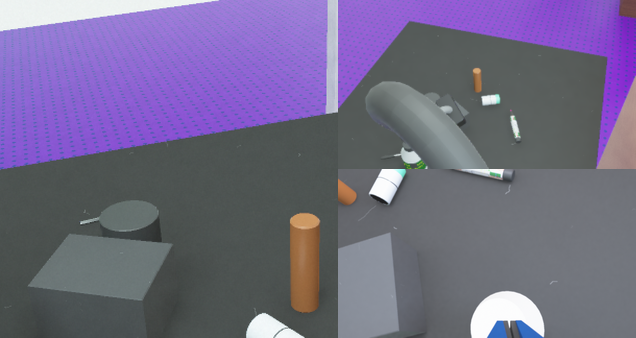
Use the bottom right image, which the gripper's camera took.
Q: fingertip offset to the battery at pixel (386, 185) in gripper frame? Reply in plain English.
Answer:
Head 12.9 cm to the left, 7.4 cm up and 22.3 cm forward.
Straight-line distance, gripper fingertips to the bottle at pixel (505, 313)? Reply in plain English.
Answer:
I estimate 3.5 cm.
